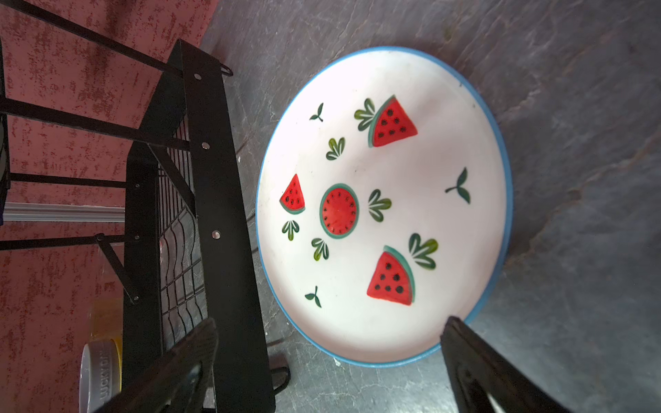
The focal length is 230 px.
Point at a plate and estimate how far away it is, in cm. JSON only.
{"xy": [384, 214], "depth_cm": 16.0}
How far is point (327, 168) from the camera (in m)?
0.196
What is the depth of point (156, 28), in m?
0.417
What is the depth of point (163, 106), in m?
0.368
